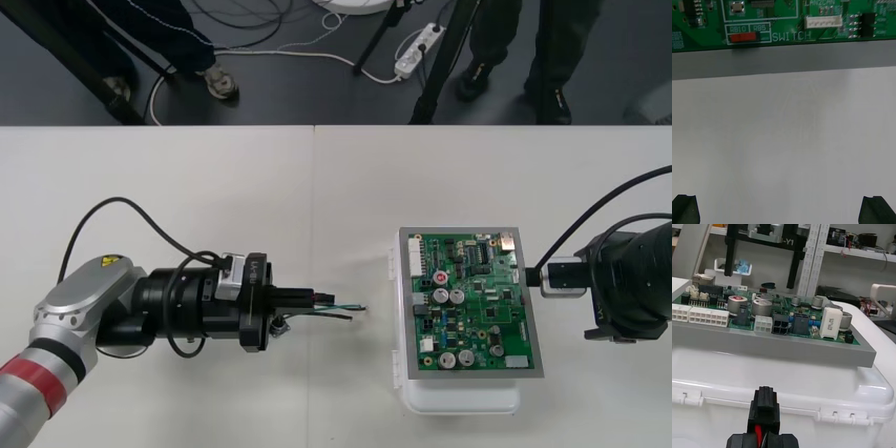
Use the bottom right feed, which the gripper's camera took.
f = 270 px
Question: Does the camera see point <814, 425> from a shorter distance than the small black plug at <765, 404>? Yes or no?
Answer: no

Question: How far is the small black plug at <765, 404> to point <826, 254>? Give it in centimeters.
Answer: ~311.6 centimeters

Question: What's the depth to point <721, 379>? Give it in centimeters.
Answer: ~22.9 centimeters

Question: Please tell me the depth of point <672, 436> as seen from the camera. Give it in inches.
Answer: ~10.2 inches

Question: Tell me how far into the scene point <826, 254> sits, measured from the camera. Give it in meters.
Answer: ~3.040 meters

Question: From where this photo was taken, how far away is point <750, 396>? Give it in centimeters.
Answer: ~23.4 centimeters

